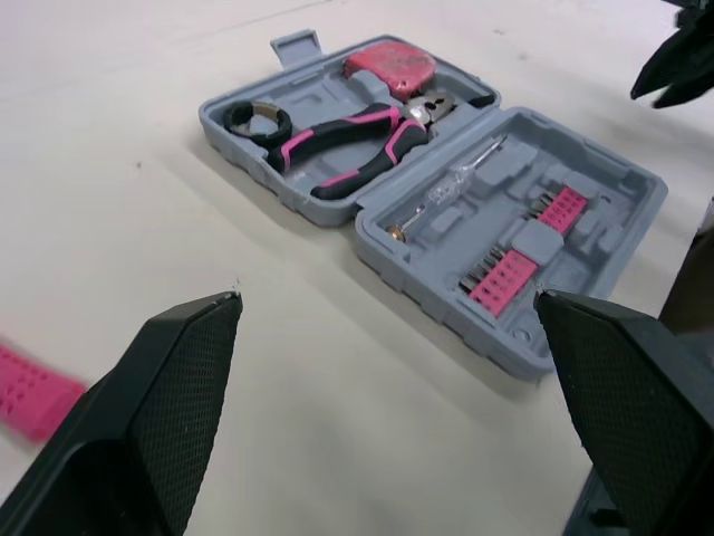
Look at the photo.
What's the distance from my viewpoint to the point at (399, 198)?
around 0.232 m
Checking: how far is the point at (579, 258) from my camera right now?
around 0.233 m
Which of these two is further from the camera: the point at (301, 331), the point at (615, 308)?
the point at (301, 331)
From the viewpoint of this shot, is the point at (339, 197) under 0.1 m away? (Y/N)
N
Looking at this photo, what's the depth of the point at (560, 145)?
around 0.296 m
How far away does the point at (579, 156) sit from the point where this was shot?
around 0.291 m
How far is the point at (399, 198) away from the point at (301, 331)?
around 0.090 m
